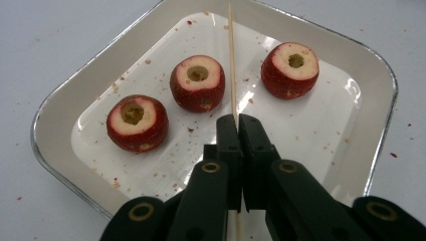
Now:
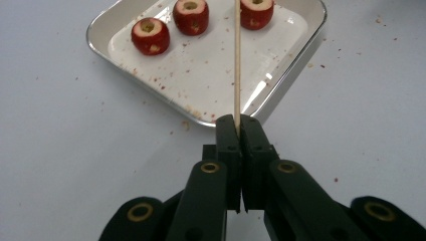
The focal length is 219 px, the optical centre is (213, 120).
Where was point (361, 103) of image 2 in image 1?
out of view
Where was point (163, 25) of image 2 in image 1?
[157, 109]
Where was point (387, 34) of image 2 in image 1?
out of view
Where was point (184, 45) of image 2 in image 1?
[190, 131]
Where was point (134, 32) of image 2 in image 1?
[111, 126]
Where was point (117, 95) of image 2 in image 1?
[88, 230]
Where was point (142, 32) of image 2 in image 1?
[124, 125]
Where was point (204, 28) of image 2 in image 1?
[218, 103]
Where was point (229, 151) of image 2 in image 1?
on the gripper
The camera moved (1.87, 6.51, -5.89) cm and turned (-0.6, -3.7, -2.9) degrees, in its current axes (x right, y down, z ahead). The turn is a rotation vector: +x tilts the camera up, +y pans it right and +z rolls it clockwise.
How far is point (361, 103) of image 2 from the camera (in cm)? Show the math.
Same point in image 1: out of view, so can't triangulate
Depth by eye ~ 15.4 cm
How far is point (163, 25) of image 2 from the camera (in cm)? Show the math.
Same point in image 1: (157, 109)
Lens distortion: small
With the camera's turn undone = (157, 109) rotated by (0.6, 3.7, 2.9) degrees = (172, 104)
Disparity in y = 104 - 25 = 79 px
Pixels from centre = 104 - 120 = -16 px
Depth = (focal length * move down - pixels from centre * move ahead) / disparity = (219 * 6.51 - (-16) * (-5.89)) / 79 = (1425.69 - 94.24) / 79 = 1331.45 / 79 = 16.9 cm
